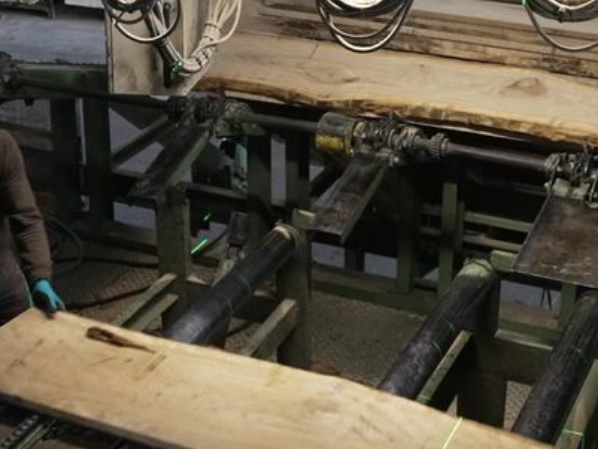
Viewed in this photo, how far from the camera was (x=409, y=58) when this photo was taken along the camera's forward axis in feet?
11.8

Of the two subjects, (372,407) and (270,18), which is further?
(270,18)

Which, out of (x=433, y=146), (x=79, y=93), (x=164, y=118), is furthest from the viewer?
(x=164, y=118)

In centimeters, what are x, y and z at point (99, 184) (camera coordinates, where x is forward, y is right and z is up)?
(427, -75, 15)

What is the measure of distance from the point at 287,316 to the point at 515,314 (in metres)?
0.89

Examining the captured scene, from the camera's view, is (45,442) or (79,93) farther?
(79,93)

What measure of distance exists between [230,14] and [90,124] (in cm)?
104

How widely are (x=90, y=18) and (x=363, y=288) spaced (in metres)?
3.43

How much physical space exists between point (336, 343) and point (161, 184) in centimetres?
94

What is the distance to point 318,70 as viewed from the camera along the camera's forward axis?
3.60 meters

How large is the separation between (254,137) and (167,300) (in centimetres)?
66

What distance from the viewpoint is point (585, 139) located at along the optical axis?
10.4 ft

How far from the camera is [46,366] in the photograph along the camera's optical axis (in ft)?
7.54

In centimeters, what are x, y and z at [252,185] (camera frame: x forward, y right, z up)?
(384, -16, 13)

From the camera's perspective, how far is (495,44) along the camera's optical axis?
354 centimetres

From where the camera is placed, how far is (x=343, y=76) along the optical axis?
356 centimetres

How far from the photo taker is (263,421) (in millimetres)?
2123

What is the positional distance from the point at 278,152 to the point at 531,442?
469 centimetres

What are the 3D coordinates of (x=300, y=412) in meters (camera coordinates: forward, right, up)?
(2.14, 0.00, -0.35)

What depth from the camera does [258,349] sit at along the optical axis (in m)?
3.03

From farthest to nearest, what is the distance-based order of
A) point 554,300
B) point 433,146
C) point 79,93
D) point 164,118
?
point 554,300 > point 164,118 > point 79,93 > point 433,146

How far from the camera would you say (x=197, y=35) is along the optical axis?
3.38m
